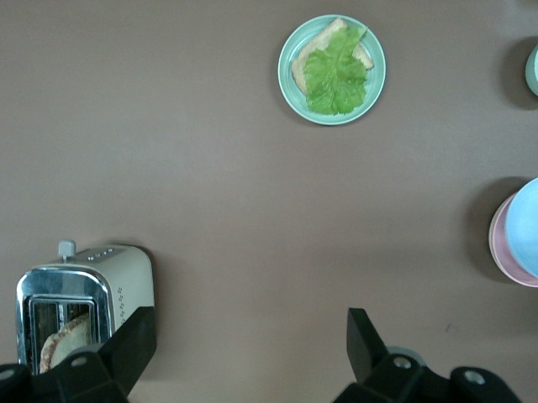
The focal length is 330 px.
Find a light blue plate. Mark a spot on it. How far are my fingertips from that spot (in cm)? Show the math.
Where the fingertips would meet: at (251, 328), depth ≈ 16.4 cm
Light blue plate: at (522, 216), depth ≈ 60.3 cm
Ahead = object depth − fingertip depth = 60.3 − 16.4 = 43.9 cm
Right of the fingertips ≈ 47.8 cm
Down from the fingertips ≈ -4.2 cm
Straight-line distance = √(ahead² + right² + down²) = √(43.9² + 47.8² + (-4.2)²) = 65.0 cm
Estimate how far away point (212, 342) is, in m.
0.680
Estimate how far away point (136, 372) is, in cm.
13.2
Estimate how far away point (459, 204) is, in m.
0.637
